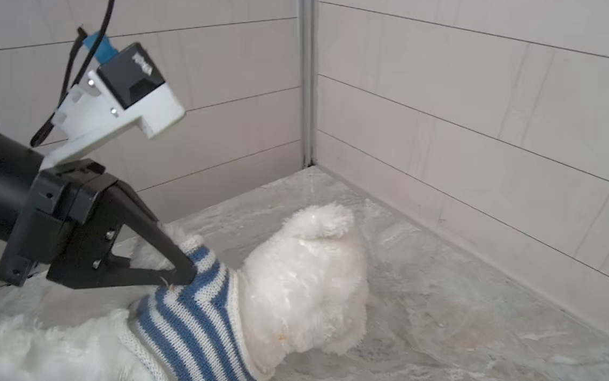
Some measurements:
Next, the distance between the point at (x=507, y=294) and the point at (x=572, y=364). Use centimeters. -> 13.4
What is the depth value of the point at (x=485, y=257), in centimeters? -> 65.4
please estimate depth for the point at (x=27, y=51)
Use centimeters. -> 61.5
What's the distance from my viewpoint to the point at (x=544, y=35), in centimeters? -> 51.7
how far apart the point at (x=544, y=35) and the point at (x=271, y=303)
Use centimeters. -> 50.5
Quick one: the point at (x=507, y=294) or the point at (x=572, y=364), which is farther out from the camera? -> point at (x=507, y=294)
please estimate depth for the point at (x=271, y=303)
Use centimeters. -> 28.4
